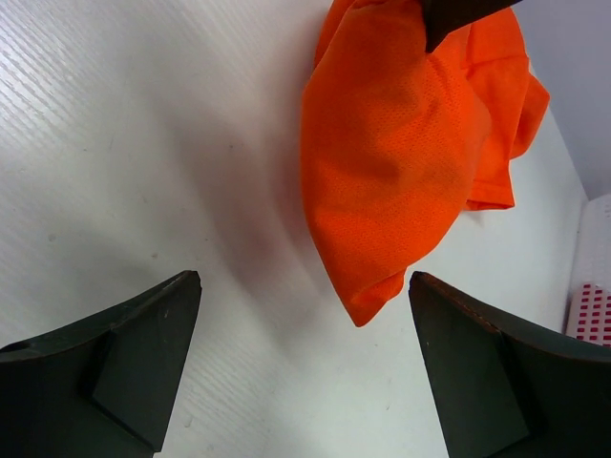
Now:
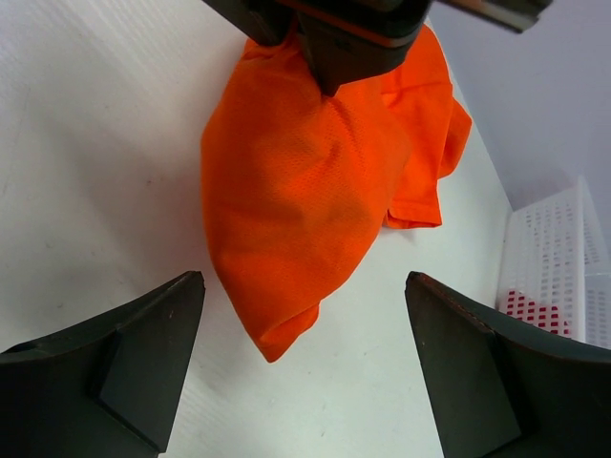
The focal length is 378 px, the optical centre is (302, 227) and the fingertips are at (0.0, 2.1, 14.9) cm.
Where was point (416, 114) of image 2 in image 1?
[489, 90]
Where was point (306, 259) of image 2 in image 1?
[398, 221]
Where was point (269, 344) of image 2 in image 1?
[359, 308]
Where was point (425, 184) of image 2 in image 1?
[496, 164]
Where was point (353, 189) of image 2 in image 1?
[447, 149]
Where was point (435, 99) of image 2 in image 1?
[510, 75]
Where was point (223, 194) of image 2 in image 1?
[323, 148]
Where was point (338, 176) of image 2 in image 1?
[434, 135]
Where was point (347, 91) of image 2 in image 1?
[444, 49]
